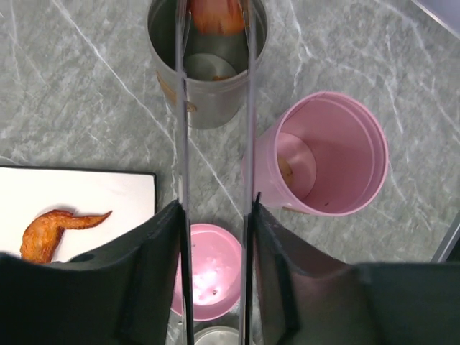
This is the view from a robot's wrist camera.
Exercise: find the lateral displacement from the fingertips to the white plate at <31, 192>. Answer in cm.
Left 23.5 centimetres

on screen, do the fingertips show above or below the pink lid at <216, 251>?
Above

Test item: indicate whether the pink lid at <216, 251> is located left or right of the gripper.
Left

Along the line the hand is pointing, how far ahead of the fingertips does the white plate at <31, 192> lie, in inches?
4.4 inches

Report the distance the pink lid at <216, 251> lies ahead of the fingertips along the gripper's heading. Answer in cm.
7.3 centimetres

